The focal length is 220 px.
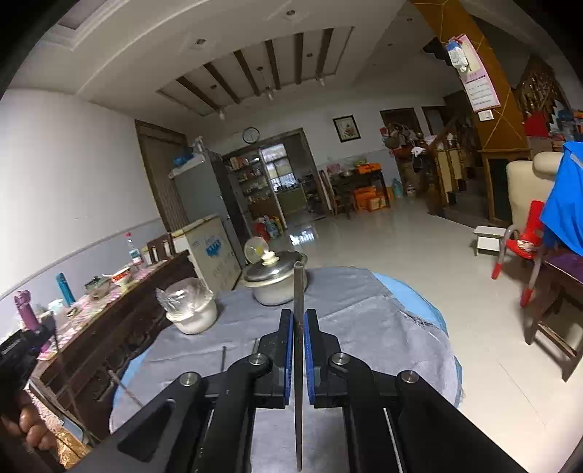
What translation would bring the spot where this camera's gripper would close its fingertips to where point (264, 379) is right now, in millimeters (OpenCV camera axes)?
(-12, 8, -57)

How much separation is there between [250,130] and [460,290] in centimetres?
469.0

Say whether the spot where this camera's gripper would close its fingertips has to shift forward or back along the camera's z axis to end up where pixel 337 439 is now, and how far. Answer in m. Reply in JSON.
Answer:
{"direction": "forward", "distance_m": 0.109}

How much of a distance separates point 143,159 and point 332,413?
3115mm

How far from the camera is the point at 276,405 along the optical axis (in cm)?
6.6

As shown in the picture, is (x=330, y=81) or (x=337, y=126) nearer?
(x=330, y=81)

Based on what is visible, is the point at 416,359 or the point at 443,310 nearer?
the point at 416,359

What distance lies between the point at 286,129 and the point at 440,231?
12.037 feet

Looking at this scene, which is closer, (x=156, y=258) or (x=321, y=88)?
(x=156, y=258)

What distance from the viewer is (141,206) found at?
6.722 feet

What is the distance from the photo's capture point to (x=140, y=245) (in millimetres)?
1916

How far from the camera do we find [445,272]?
147.9 centimetres

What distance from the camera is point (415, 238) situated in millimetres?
2268

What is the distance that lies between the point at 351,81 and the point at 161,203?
4282mm

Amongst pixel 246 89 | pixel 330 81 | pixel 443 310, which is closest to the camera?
pixel 443 310

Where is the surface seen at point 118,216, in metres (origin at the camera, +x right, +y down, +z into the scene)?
(-1.728, -0.398, 1.662)

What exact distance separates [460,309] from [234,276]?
2355 mm

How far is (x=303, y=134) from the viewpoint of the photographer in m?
4.25

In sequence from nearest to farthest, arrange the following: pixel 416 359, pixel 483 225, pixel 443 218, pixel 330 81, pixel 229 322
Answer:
pixel 416 359 → pixel 229 322 → pixel 483 225 → pixel 443 218 → pixel 330 81

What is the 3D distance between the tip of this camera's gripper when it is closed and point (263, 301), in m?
0.57

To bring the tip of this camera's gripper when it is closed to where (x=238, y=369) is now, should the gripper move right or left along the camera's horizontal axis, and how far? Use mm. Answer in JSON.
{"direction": "left", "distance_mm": 21}

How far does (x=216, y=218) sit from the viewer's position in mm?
2654

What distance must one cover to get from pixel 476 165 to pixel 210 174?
12.784 ft

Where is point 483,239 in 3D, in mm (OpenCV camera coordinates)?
(1562, -142, 1372)

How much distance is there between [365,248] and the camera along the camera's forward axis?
248.9 centimetres

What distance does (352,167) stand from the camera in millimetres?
4264

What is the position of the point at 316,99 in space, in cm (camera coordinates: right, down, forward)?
(44.8, -341.2, 395.1)
